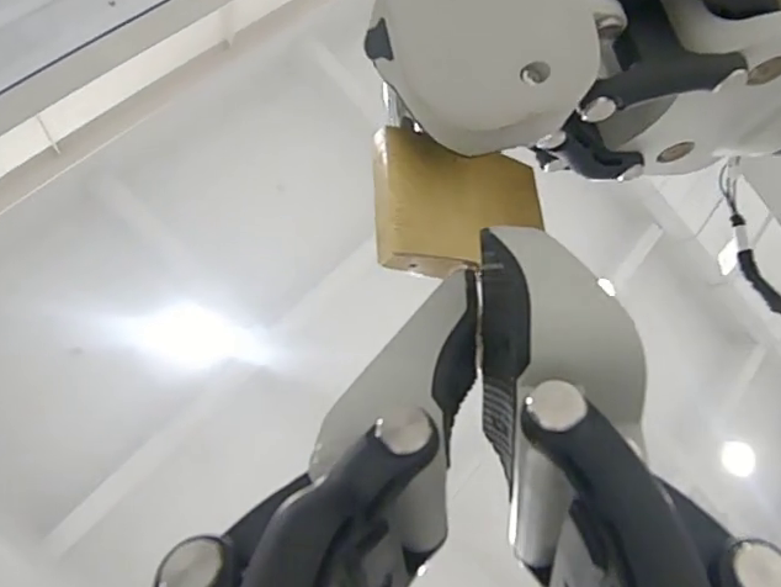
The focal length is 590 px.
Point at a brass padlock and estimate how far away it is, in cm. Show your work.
Location: (437, 199)
Edge pixels: (375, 202), (538, 202)
Apparent size = 538 - 375 = 163 px
Real size: about 3.6 cm
Distance = focal length * real size / apparent size = 590 * 3.6 / 163 = 13.0 cm
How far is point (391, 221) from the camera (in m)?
0.125
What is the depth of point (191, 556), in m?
0.071
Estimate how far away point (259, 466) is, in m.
2.841
